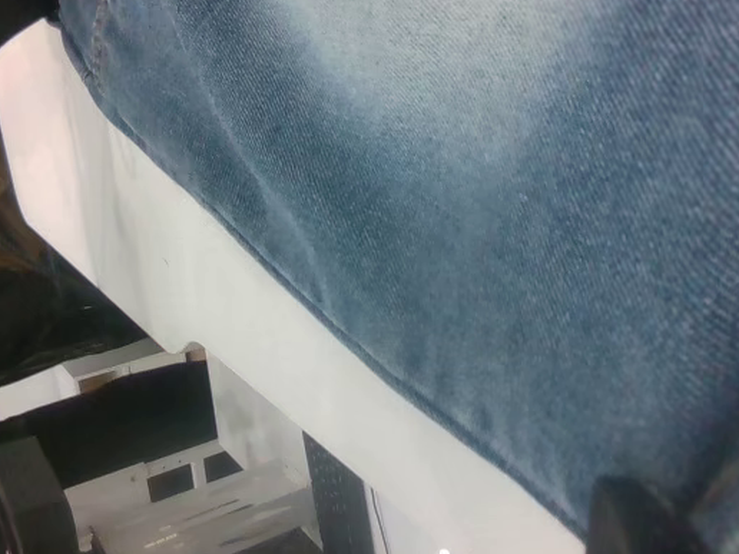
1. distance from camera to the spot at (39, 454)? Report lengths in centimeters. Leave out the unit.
47.2
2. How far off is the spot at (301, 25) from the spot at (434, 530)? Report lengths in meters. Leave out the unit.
0.155
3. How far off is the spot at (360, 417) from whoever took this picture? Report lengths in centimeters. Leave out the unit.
29.6
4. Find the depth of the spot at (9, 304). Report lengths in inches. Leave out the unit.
74.5
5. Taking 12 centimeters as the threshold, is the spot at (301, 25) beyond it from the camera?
Yep
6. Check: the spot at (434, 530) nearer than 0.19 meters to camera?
Nope
